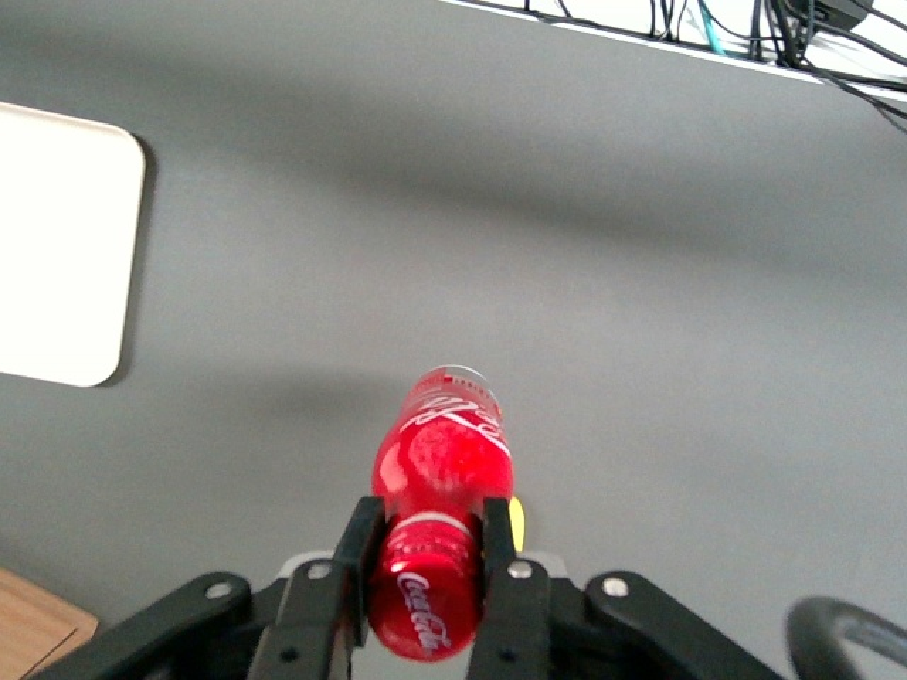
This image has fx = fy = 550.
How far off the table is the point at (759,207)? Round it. 0 inches.
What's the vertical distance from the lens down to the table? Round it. 22 inches.
